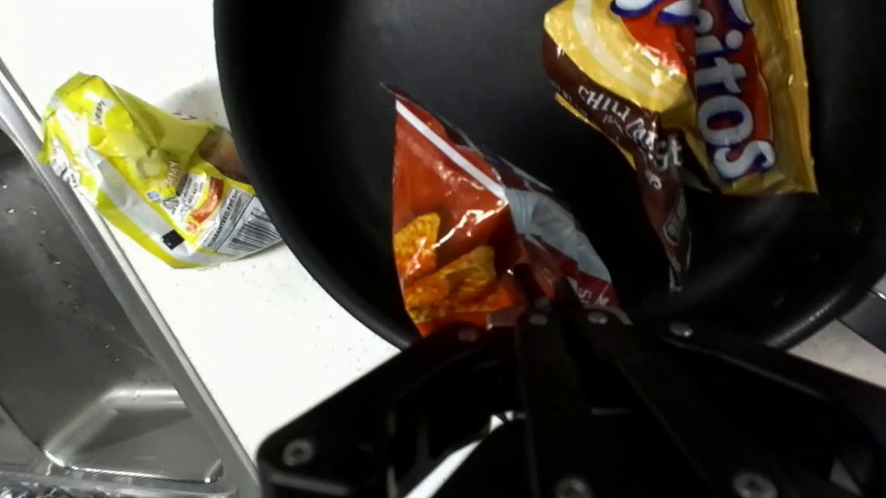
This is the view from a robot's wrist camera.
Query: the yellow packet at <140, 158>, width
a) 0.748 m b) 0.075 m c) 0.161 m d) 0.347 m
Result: b
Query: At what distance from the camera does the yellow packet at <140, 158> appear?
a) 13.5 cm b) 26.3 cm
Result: b
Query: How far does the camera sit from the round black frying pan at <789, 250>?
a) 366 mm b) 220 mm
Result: b
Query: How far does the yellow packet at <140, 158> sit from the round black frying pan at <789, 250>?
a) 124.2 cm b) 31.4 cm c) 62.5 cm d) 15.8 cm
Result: b
